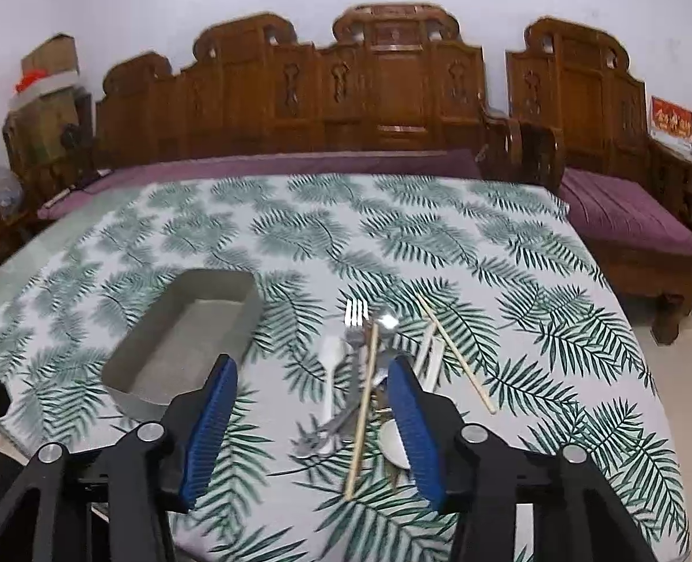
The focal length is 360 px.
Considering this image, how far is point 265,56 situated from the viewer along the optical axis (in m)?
1.330

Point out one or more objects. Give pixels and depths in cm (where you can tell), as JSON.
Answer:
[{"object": "empty grey metal tray", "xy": [188, 344], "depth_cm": 40.1}, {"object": "metal fork", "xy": [356, 318], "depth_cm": 42.9}, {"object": "wooden chair", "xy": [619, 211]}, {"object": "table", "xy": [430, 246], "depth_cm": 55.9}]

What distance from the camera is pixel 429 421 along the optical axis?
87 millimetres

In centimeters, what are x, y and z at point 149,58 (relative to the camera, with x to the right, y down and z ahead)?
(-101.5, -119.8, 140.3)

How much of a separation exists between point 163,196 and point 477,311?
33.01 inches

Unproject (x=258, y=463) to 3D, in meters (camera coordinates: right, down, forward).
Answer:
(-0.075, 0.162, 0.278)

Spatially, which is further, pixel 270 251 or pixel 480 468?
pixel 270 251

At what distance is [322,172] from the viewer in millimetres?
1213

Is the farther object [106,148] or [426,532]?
[106,148]

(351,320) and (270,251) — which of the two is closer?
(351,320)

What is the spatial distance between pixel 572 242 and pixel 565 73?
1.075m

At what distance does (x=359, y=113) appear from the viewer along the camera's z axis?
135.5cm

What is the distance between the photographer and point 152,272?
54.4cm

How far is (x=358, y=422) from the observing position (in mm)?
306

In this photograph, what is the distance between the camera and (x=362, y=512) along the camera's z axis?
0.788 ft

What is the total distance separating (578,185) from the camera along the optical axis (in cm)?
101.3

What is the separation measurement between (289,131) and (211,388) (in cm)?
151.9

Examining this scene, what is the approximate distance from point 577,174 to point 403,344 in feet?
4.077
